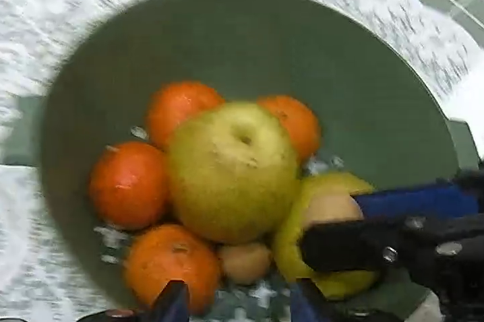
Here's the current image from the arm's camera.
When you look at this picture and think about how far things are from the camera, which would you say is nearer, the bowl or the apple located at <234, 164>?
the apple

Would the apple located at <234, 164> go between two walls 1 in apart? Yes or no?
no

